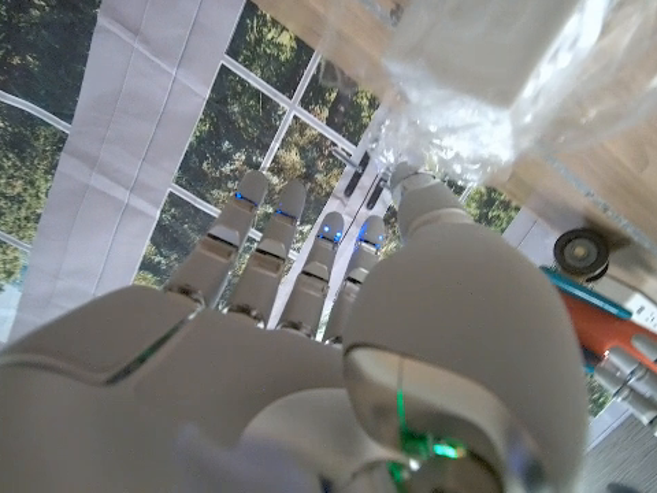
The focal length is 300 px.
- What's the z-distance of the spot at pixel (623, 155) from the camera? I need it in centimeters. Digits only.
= 19.1
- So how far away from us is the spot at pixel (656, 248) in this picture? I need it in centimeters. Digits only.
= 30.7
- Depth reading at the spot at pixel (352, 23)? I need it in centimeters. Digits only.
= 27.8
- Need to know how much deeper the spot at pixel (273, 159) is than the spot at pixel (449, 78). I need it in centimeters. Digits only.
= 39.0
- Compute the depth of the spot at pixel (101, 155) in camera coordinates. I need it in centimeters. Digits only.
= 48.3
